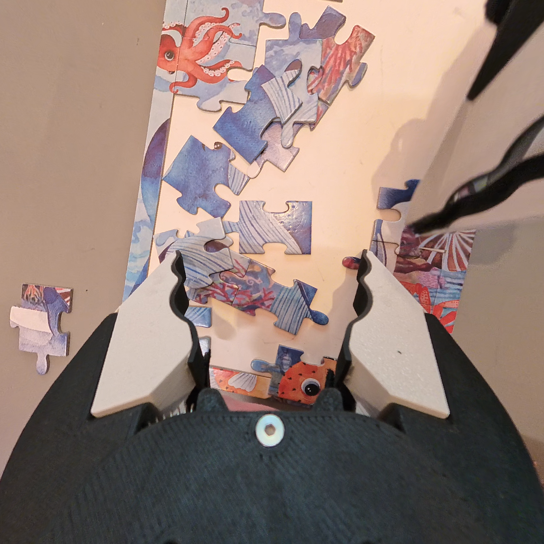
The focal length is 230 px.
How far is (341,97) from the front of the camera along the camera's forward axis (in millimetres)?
143

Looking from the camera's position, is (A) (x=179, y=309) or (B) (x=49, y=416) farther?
(A) (x=179, y=309)

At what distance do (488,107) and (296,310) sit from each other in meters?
0.123

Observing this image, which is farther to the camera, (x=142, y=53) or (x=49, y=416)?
(x=142, y=53)

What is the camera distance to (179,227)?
150mm

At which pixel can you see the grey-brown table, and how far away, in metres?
(73, 147), 0.148 metres

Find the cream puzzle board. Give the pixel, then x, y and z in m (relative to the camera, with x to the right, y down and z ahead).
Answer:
[338,165], at (0.043, -0.068, 0.146)

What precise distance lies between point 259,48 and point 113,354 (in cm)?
18.5

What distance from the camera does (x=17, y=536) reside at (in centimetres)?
3.9

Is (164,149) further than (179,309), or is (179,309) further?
(164,149)

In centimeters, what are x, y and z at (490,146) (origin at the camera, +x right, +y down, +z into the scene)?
(7.7, -4.5, 8.1)

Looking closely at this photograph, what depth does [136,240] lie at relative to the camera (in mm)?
151

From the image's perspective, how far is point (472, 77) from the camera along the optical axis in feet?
0.458

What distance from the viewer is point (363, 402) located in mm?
66

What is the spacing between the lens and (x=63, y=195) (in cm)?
15.0

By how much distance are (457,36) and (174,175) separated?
0.194m

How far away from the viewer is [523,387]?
0.148 meters

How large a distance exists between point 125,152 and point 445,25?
0.213 m

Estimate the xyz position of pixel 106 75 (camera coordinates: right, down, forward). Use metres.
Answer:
(-0.105, -0.125, 0.146)
